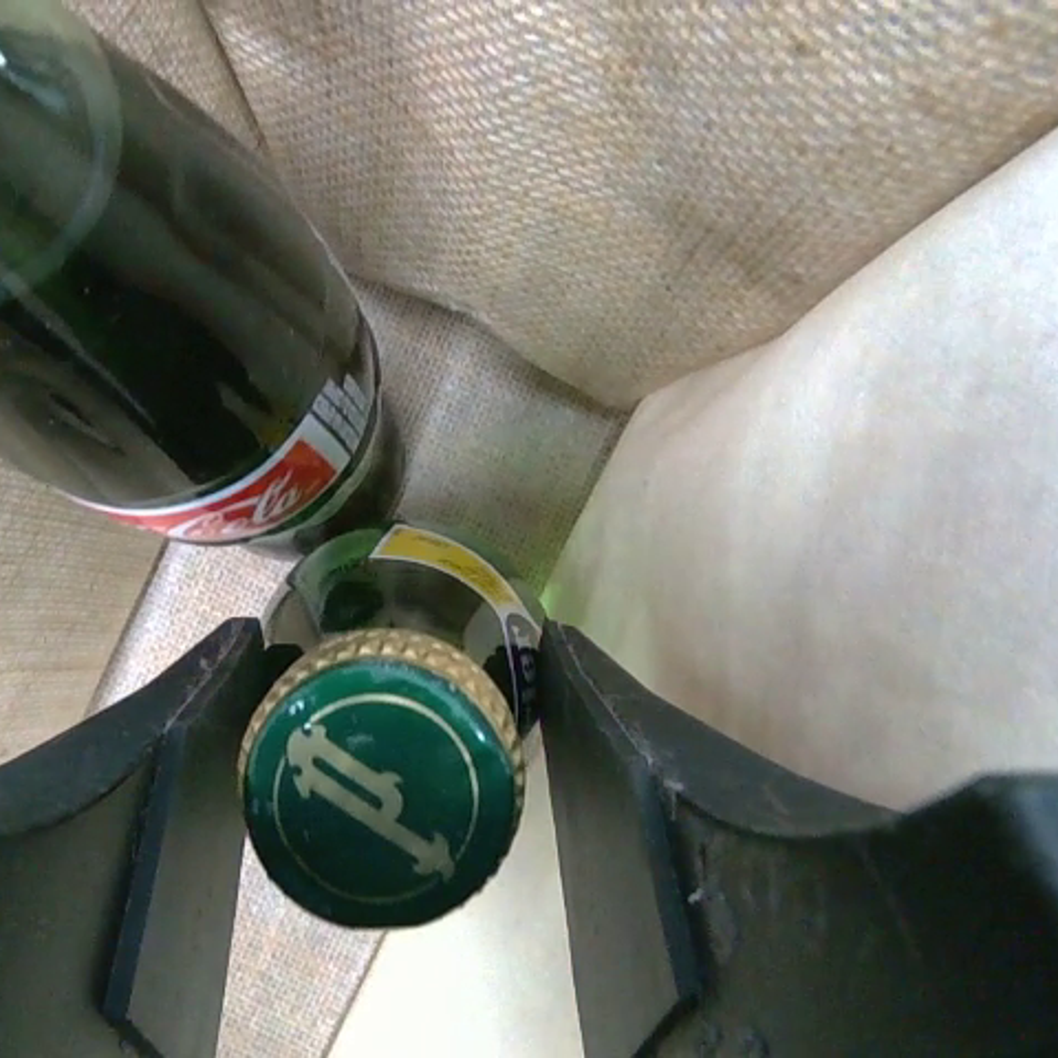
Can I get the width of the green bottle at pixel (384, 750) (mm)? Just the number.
31

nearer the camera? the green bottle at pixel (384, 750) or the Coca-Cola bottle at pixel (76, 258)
Coca-Cola bottle

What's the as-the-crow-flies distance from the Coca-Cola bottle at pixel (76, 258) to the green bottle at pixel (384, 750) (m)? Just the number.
0.061

